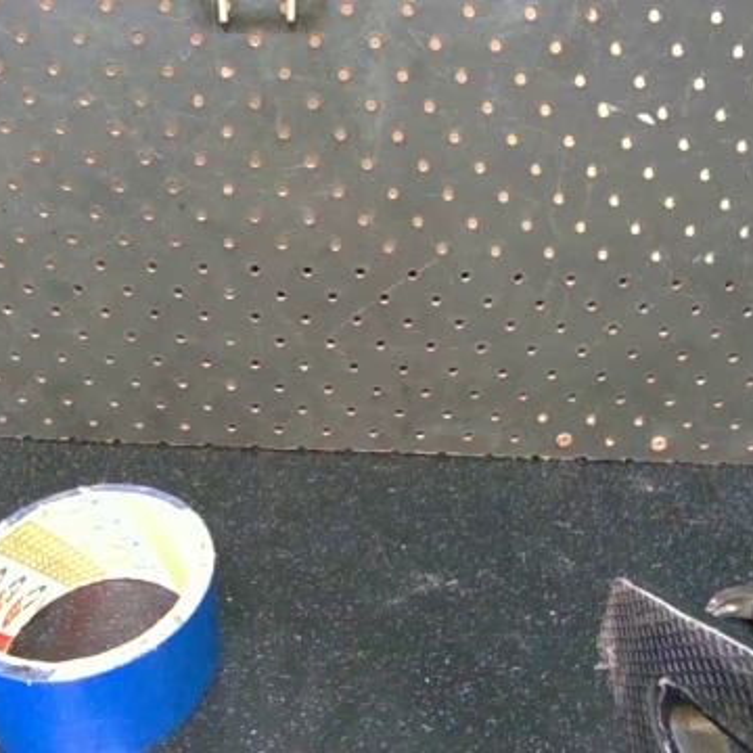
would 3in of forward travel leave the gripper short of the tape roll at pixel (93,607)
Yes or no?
yes
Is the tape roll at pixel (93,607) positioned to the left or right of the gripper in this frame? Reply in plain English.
The tape roll at pixel (93,607) lies to the gripper's left.
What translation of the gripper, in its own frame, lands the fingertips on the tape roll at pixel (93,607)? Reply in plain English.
Using the gripper's own axes, the move from the fingertips to the tape roll at pixel (93,607) is 3.3in to the left, 5.6in down and 5.1in forward.
